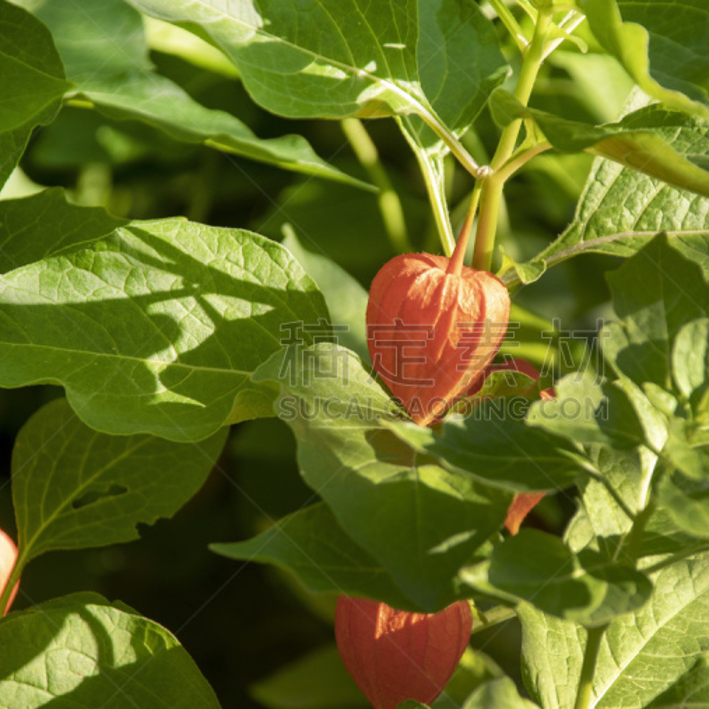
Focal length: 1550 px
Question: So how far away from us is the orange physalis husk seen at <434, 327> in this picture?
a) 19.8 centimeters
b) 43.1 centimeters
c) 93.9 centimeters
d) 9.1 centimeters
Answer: b

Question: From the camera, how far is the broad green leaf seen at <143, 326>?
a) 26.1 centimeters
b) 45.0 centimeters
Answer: b

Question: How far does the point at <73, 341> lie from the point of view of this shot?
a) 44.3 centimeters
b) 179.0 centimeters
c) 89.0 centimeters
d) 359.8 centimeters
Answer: a

